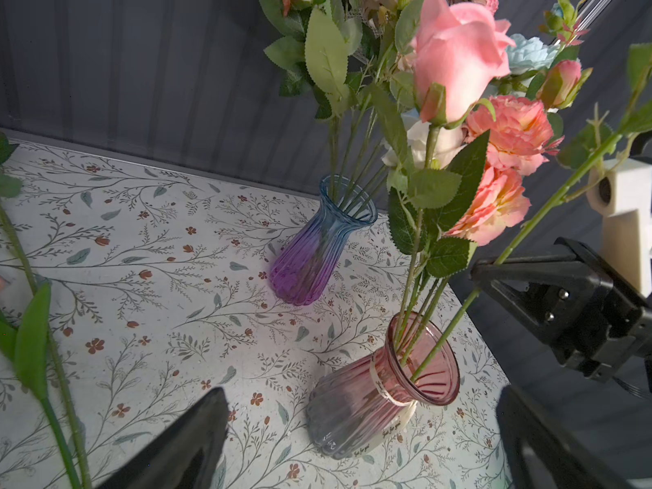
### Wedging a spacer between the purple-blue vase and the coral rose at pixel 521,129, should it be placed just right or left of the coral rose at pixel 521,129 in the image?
left

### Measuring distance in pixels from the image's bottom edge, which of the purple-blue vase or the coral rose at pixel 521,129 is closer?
the purple-blue vase

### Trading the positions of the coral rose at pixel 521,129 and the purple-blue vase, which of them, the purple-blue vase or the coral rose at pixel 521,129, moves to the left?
the coral rose

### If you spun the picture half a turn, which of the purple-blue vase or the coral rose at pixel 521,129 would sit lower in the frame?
the coral rose

